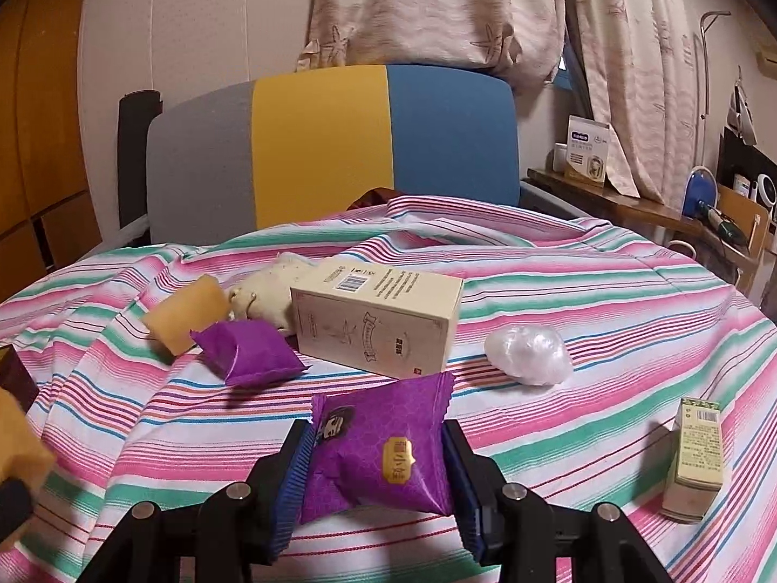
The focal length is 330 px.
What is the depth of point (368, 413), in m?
0.108
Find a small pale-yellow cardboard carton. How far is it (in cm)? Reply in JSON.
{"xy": [377, 318], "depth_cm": 18.3}
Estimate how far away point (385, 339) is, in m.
0.189
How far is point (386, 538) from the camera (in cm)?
12.0
